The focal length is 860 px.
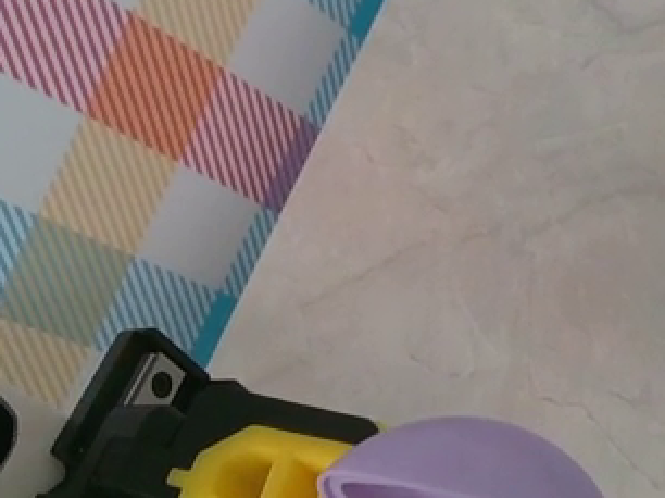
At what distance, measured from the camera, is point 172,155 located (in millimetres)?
732

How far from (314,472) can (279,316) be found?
1.700ft

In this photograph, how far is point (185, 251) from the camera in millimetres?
759

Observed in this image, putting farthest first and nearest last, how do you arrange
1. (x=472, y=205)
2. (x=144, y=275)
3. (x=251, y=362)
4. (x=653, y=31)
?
1. (x=144, y=275)
2. (x=251, y=362)
3. (x=472, y=205)
4. (x=653, y=31)

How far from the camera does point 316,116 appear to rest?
2.604 feet

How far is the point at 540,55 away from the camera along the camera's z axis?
55.0 cm

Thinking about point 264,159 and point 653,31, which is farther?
point 264,159

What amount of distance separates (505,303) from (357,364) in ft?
0.410

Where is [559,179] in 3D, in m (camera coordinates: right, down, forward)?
(0.132, -0.040, 0.493)

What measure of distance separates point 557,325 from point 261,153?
39.0cm

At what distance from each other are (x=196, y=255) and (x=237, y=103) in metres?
0.137

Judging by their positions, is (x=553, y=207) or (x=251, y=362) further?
(x=251, y=362)

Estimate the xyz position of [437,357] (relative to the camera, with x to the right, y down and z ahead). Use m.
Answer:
(0.064, 0.066, 0.512)

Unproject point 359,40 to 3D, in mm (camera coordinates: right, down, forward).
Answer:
(26, -188, 799)

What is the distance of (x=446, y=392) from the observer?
49.6 centimetres

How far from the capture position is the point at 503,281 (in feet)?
1.629

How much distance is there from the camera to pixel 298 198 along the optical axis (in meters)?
0.711

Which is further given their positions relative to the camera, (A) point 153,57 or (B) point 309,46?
(B) point 309,46

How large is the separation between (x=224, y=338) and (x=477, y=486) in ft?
2.017

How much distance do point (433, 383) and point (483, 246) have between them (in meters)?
0.089

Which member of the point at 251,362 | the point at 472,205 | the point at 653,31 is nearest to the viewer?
the point at 653,31

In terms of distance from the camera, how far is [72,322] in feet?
2.363

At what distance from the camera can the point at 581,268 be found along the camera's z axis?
0.455 m
